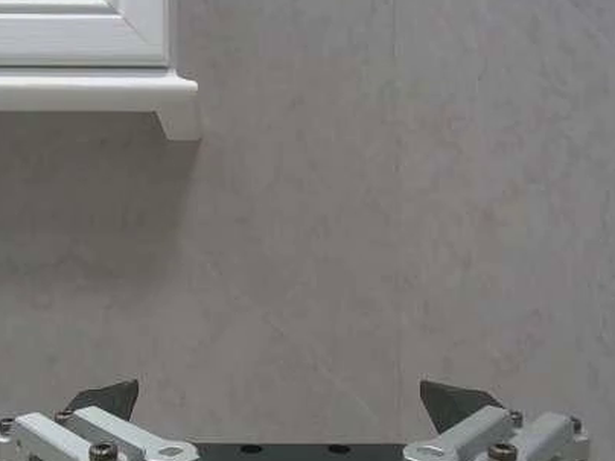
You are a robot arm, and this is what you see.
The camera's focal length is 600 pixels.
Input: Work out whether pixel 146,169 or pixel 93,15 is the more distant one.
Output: pixel 146,169
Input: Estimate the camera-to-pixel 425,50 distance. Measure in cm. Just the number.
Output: 52
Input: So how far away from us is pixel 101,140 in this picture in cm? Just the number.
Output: 48
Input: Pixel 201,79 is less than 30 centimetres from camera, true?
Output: nope
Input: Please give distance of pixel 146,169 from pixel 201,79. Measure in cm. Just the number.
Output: 9
